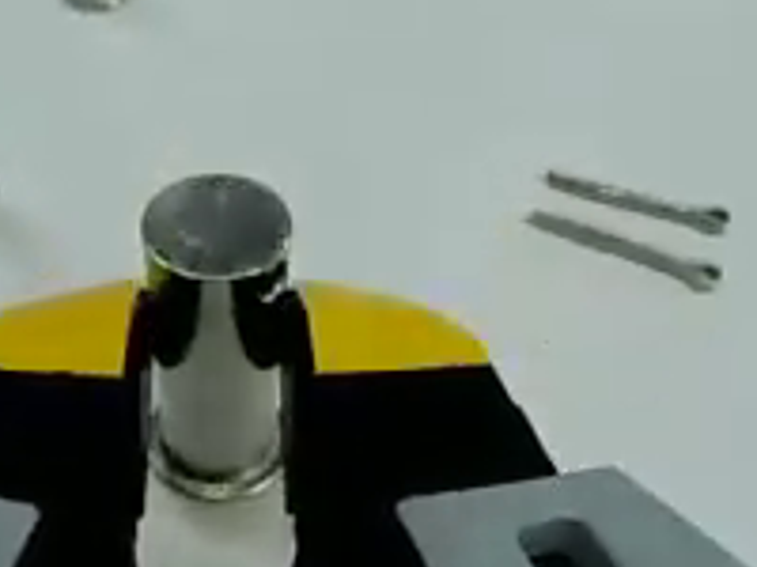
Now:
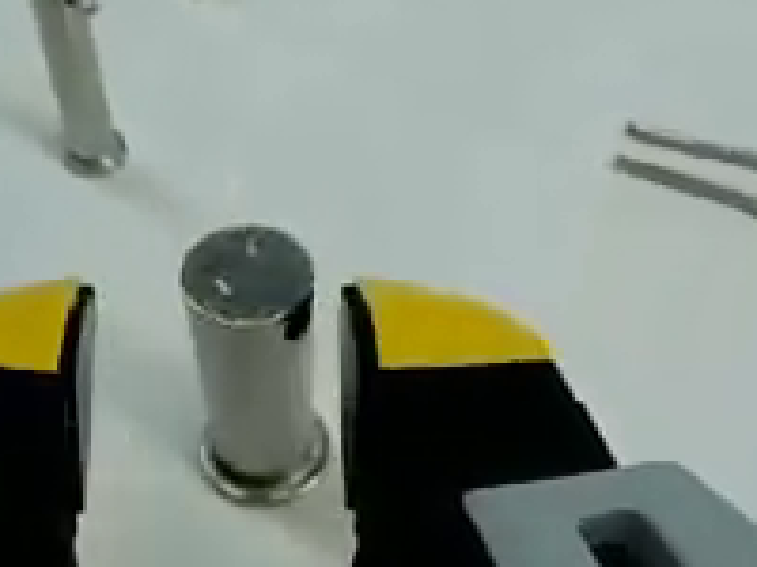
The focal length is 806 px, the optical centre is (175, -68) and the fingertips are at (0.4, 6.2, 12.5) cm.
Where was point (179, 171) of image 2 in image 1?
[53, 204]
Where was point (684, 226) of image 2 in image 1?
[607, 289]
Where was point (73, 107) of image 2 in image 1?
out of view
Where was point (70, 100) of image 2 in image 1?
out of view
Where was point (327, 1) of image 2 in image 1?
[230, 16]
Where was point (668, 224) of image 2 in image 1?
[588, 287]
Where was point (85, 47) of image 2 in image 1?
out of view
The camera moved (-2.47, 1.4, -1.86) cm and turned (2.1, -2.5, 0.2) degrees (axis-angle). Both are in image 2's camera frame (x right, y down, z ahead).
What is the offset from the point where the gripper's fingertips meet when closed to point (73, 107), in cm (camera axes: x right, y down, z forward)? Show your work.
In image 1: out of view, so can't triangulate
Depth by eye ≈ 20.7 cm
Right of the camera = (x - centre x) * depth / focal length = (73 - 175) * 20.7 / 806 = -2.6 cm
Down from the camera = (y - centre y) * depth / focal length = (107 - (-68)) * 20.7 / 806 = 4.5 cm
Offset = (right, down, depth) - fingertips = (-2.6, 4.5, 20.7) - (0.4, 6.2, 12.5) = (-3.0, -1.7, 8.2) cm
Would the fingertips close on that exact spot? no
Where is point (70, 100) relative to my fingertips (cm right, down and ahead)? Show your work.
In image 1: out of view, so can't triangulate
Depth by eye ≈ 20.6 cm
Right of the camera ≈ -2.8 cm
Down from the camera ≈ 4.4 cm
Offset = (right, down, depth) - fingertips = (-2.8, 4.4, 20.6) - (0.4, 6.2, 12.5) = (-3.2, -1.8, 8.1) cm
Would the fingertips close on that exact spot? no
